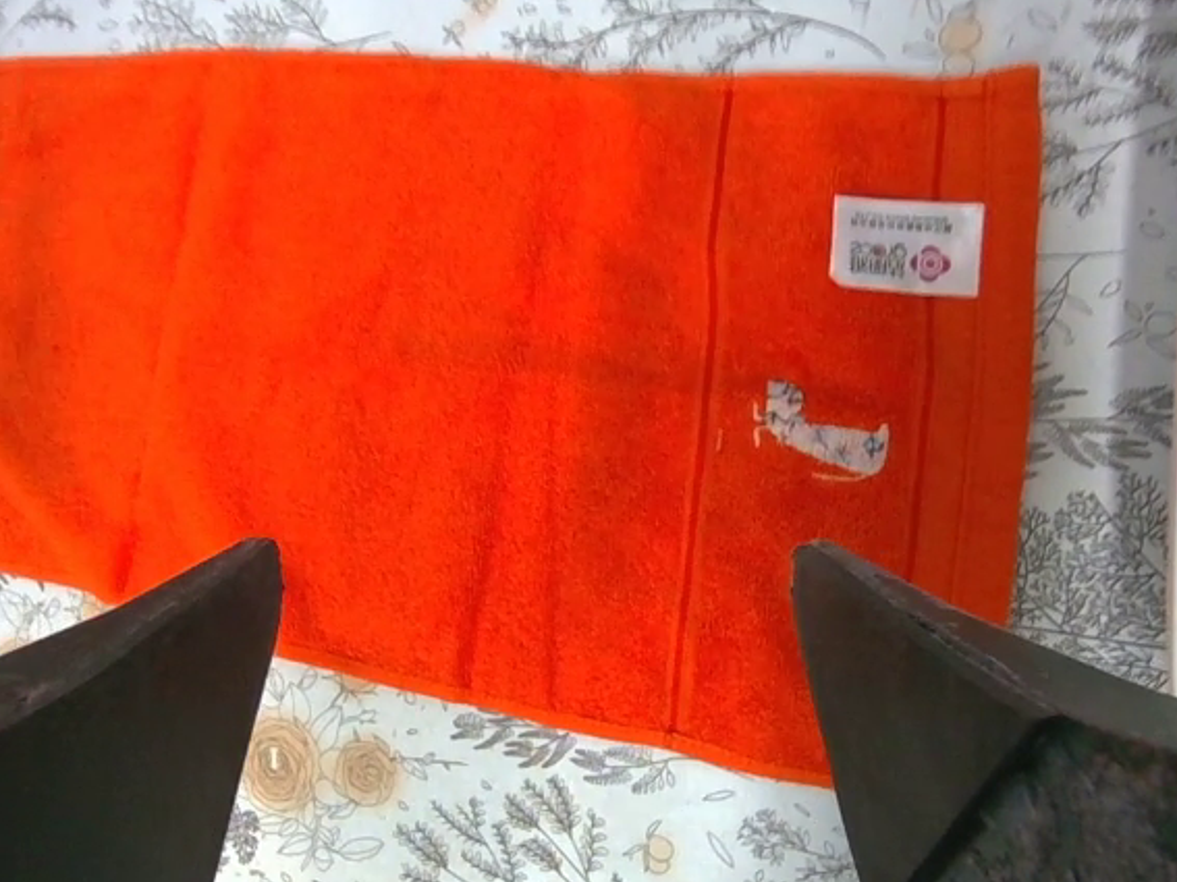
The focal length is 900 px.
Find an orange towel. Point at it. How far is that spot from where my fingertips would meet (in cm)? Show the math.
Where the fingertips would meet: pixel (534, 553), depth ≈ 14.9 cm
Orange towel: pixel (399, 312), depth ≈ 36.0 cm
Forward = object depth - fingertip depth = 36.0 - 14.9 = 21.1 cm
Right of the fingertips ≈ -5.5 cm
Down from the fingertips ≈ -7.2 cm
Straight-line distance = √(forward² + right² + down²) = √(21.1² + (-5.5)² + (-7.2)²) = 23.0 cm
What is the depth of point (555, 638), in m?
0.335
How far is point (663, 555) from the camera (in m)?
0.322
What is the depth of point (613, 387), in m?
0.330
